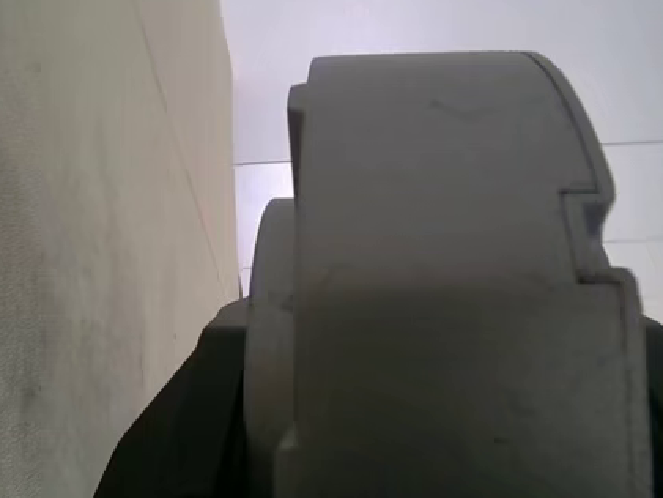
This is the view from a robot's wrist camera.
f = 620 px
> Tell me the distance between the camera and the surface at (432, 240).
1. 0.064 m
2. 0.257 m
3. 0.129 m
1.
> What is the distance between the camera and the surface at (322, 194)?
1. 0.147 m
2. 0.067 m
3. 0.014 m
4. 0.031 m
2.
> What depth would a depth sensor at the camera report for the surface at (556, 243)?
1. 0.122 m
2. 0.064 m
2.
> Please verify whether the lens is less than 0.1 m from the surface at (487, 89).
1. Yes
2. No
1.
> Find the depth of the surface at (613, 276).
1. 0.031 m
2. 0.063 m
2.
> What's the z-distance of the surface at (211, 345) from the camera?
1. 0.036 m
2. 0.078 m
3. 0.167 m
2.
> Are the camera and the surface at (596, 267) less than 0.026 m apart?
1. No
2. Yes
1.
